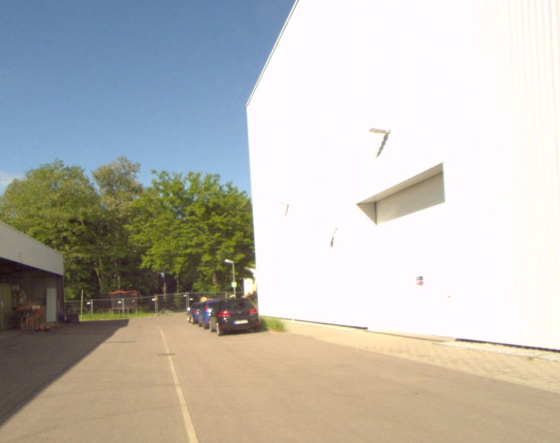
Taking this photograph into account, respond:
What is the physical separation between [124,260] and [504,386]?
57489 millimetres

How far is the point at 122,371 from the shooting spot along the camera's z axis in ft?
34.9

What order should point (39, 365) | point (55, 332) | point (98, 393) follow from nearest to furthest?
point (98, 393) < point (39, 365) < point (55, 332)

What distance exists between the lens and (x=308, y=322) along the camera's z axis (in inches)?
906

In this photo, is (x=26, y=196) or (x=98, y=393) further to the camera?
(x=26, y=196)

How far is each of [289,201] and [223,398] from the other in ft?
60.7

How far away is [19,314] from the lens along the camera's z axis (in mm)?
26827

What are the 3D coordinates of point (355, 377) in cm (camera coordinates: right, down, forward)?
(131, 291, 930)

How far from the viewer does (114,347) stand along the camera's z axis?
52.3ft

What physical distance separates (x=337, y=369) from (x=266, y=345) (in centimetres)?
553

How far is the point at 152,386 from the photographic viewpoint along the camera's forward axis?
898cm

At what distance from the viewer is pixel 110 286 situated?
57056 millimetres

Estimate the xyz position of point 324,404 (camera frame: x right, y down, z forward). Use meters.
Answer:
(0.61, 2.71, 7.23)

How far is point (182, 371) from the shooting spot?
1105 centimetres

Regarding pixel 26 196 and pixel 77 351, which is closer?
pixel 77 351

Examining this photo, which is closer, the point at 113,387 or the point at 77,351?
the point at 113,387

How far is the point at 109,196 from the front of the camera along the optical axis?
5582 centimetres

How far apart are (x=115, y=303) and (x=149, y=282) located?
1004 cm

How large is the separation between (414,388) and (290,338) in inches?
359

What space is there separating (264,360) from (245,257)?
37927 millimetres

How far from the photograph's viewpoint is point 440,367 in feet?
32.8

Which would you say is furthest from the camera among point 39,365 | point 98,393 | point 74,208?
point 74,208

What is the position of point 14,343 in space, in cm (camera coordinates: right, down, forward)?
(-1122, 496, 1786)
